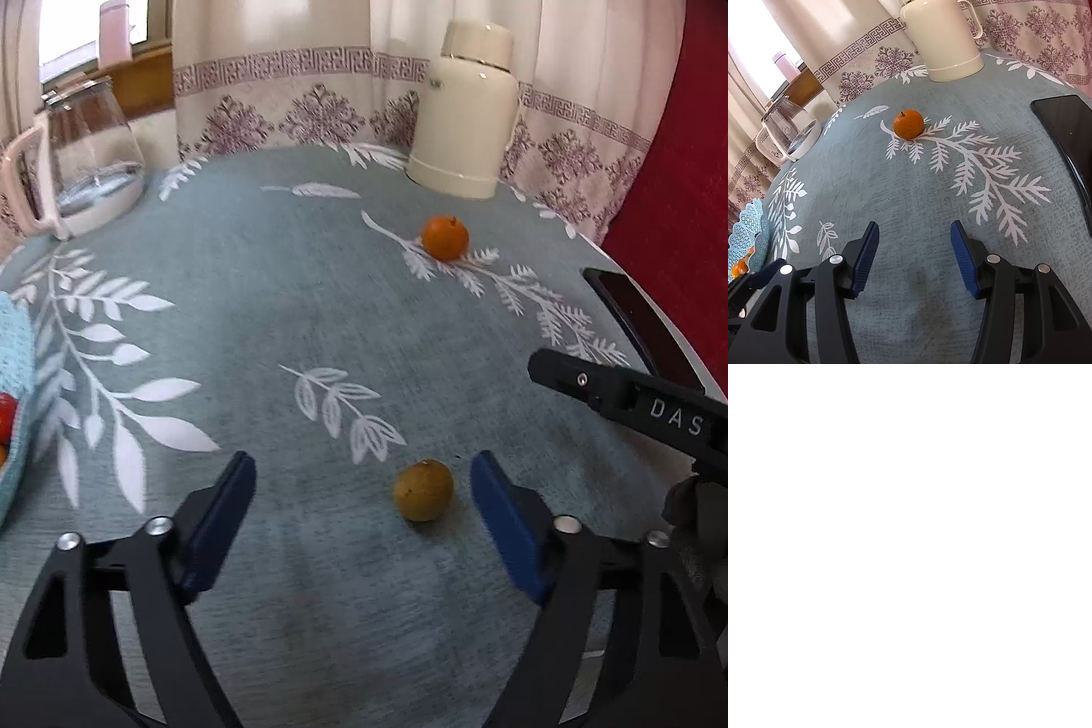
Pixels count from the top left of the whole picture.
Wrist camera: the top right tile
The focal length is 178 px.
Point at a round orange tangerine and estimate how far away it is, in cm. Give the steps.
Pixel: (908, 124)
Edges: (894, 133), (922, 116)
Apparent span = √((922 − 894)² + (133 − 116)²) = 33 px
Physical span ≈ 4.1 cm
Depth = focal length × physical span / apparent span = 178 × 4.1 / 33 = 22.1 cm
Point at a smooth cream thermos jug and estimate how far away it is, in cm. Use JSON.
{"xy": [941, 38], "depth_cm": 23.9}
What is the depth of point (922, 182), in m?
0.17
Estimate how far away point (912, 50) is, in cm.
43.6
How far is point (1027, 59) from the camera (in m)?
0.47
